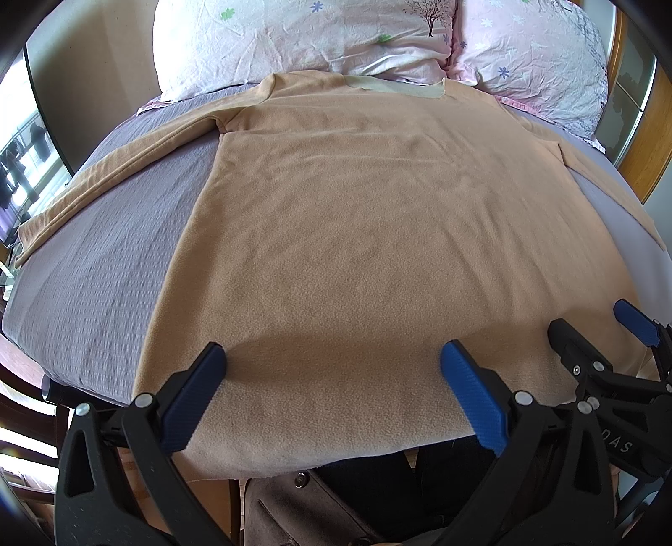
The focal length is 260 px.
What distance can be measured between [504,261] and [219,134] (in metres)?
0.291

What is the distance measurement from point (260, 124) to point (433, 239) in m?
0.206

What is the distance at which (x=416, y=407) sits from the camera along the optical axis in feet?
0.346

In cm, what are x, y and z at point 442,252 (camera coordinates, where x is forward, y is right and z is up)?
(15.0, 6.7, 1.5)

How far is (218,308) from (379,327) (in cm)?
8.5

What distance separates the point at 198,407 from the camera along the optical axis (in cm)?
7.9

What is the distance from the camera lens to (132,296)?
0.431 ft

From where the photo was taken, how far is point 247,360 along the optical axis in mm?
115

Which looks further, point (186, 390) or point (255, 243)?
point (255, 243)

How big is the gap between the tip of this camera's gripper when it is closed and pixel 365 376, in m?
0.025

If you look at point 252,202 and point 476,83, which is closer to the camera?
point 252,202

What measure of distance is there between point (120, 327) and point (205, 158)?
0.169 metres

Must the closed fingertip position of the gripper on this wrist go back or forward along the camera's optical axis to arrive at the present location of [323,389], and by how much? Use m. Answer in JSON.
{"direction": "back", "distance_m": 0.021}

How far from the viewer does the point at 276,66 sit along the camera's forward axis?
297mm

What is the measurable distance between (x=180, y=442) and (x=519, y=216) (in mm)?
255

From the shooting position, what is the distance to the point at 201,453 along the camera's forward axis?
91 mm

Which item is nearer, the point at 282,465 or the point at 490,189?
the point at 282,465

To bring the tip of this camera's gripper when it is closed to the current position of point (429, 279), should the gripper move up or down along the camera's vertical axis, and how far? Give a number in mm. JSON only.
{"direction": "up", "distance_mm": 33}

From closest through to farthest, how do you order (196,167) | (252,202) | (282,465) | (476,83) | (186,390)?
(186,390)
(282,465)
(252,202)
(196,167)
(476,83)

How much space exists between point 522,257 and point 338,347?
0.470 ft

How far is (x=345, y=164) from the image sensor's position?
0.193 metres

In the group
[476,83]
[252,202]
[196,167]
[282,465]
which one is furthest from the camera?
[476,83]

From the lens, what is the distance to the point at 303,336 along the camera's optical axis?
0.123 meters

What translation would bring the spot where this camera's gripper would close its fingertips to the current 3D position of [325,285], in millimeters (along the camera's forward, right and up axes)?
(7, -4, 30)

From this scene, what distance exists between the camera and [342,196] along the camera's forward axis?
17.2 centimetres

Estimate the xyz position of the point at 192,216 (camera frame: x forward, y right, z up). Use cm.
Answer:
(15.6, -9.7, 4.1)

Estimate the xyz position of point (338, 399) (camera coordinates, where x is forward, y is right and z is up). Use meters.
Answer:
(0.108, 0.002, -0.056)
